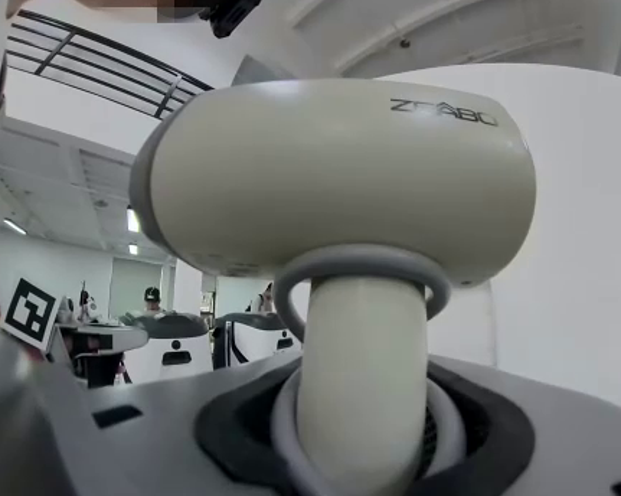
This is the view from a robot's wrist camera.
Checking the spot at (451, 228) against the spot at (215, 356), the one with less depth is the spot at (451, 228).
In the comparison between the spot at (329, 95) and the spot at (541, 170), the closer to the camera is the spot at (329, 95).
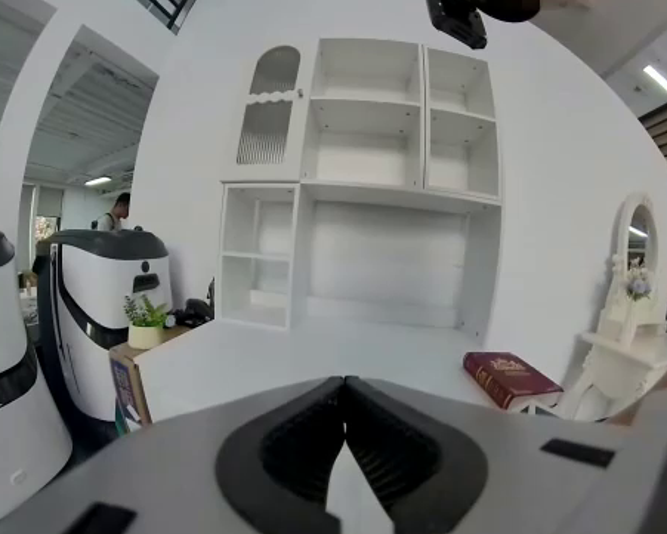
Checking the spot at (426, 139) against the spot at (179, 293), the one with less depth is the spot at (426, 139).
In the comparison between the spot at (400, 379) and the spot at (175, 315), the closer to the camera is the spot at (400, 379).
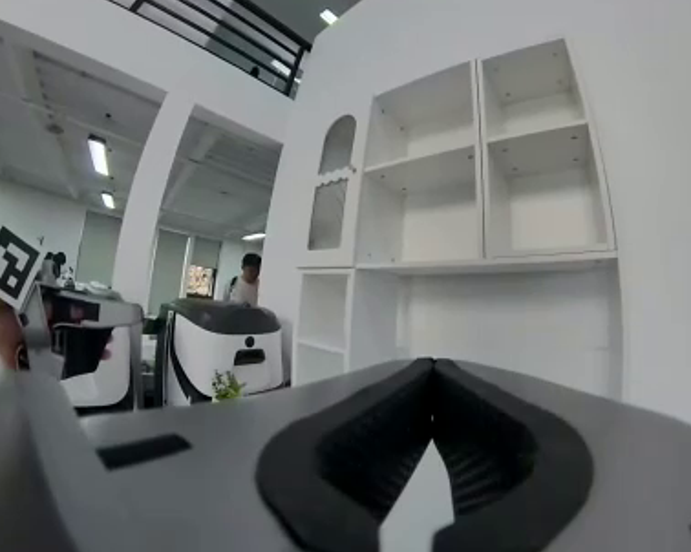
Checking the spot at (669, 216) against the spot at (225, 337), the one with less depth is the spot at (669, 216).
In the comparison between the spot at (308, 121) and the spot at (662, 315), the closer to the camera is the spot at (662, 315).
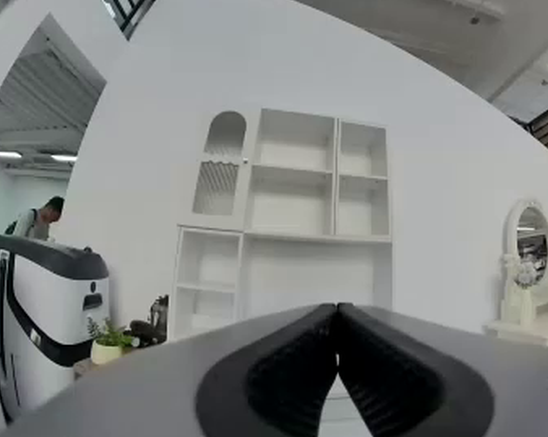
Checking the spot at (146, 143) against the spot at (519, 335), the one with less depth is the spot at (519, 335).
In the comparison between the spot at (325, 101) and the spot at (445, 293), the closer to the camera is the spot at (445, 293).
